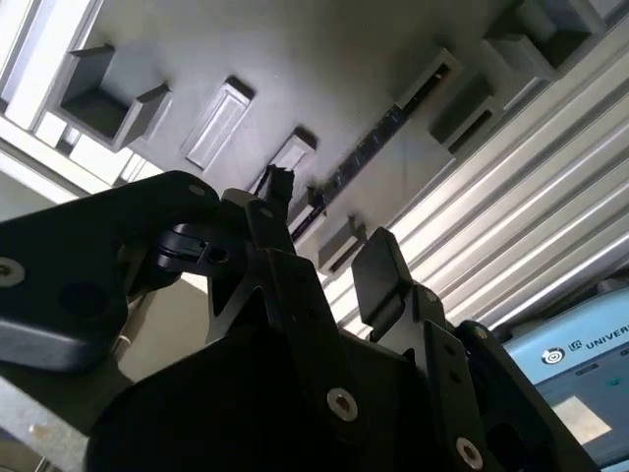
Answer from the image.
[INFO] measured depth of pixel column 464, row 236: 28.1 cm
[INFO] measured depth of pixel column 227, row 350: 7.3 cm
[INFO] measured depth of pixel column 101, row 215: 8.1 cm
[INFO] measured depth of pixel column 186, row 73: 21.6 cm
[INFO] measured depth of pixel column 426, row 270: 29.7 cm
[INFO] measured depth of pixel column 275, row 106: 22.6 cm
